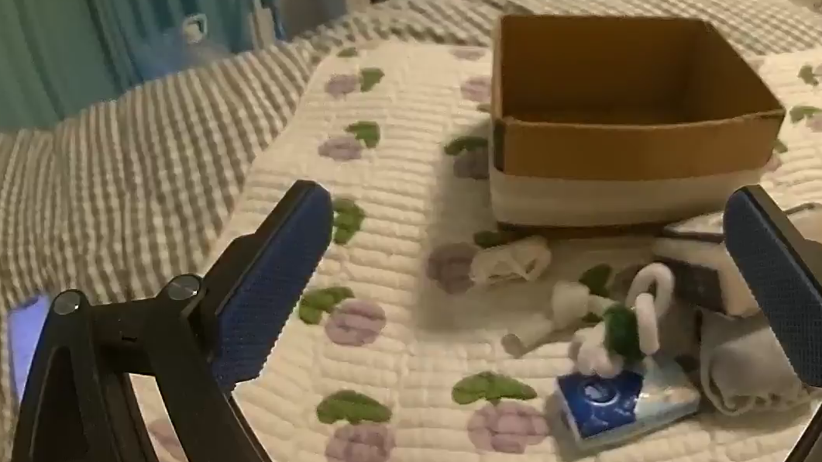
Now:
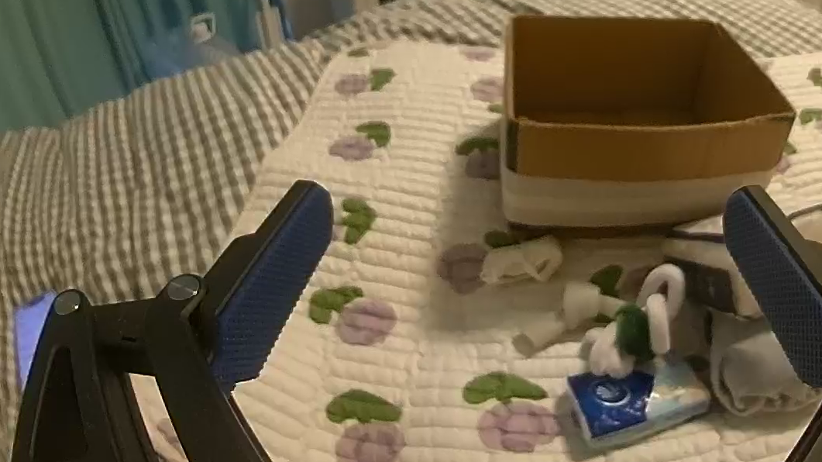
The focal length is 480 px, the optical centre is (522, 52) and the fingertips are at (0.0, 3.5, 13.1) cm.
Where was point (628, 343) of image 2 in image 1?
[617, 343]
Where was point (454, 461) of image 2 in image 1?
out of view
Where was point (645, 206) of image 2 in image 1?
[634, 205]
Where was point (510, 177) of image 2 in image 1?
[499, 177]
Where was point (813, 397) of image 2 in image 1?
[805, 396]
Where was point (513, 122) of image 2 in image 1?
[500, 121]
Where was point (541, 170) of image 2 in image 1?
[529, 170]
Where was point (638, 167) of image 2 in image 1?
[626, 166]
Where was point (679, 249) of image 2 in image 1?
[669, 249]
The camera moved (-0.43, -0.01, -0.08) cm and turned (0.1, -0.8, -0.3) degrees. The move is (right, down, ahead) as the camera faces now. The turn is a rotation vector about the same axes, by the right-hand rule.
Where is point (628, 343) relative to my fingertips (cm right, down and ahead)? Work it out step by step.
Same point in image 1: (617, 343)
Lens distortion: too large to triangulate
Depth by eye ≈ 23.1 cm
Right of the camera ≈ 6.0 cm
Down from the camera ≈ 16.5 cm
Offset = (right, down, depth) - fingertips = (6.0, 16.5, 23.1) - (0.0, 3.5, 13.1) = (6.0, 13.0, 10.0) cm
Between the fingers? no
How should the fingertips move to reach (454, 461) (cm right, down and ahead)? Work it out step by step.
Same point in image 1: out of view, so can't triangulate
Depth by eye ≈ 19.3 cm
Right of the camera ≈ -3.8 cm
Down from the camera ≈ 22.9 cm
Offset = (right, down, depth) - fingertips = (-3.8, 22.9, 19.3) - (0.0, 3.5, 13.1) = (-3.8, 19.4, 6.2) cm
Between the fingers? no
